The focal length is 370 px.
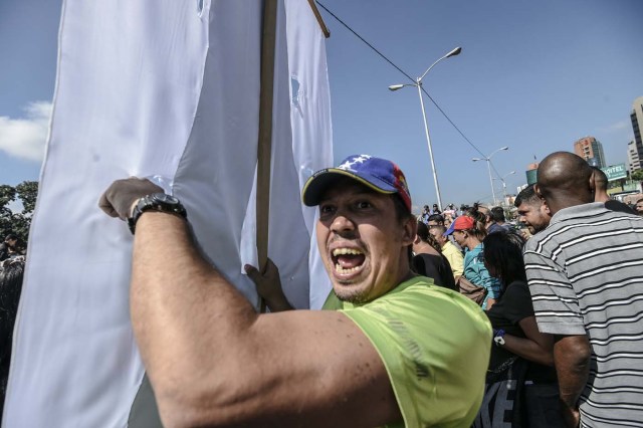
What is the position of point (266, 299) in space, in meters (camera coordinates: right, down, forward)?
(-0.21, 0.33, 1.45)

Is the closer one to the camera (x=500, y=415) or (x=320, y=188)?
(x=320, y=188)

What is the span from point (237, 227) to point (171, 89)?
1.65 ft

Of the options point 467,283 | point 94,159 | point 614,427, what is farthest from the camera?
point 467,283

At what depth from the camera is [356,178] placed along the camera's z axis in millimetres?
1403

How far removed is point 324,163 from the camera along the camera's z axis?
2.24 meters

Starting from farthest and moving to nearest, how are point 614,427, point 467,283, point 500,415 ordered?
point 467,283 → point 500,415 → point 614,427

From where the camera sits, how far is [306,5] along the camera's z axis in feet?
6.78

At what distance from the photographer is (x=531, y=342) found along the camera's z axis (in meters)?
2.41

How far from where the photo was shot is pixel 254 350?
750 millimetres

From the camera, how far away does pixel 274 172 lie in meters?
1.69

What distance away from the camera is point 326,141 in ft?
7.73

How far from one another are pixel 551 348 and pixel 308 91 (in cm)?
215

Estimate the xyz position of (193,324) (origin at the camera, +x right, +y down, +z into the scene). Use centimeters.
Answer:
(-25, 21, 72)

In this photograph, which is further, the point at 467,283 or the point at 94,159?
the point at 467,283

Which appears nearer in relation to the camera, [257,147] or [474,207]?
[257,147]

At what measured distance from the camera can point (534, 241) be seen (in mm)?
2166

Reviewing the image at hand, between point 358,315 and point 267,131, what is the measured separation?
2.82ft

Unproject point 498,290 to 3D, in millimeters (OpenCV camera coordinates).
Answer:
(1948, 844, 4090)

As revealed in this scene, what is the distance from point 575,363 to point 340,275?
1.44m

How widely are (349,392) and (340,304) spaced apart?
75cm

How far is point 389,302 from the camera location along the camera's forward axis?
42.9 inches

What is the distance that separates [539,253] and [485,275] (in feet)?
8.03
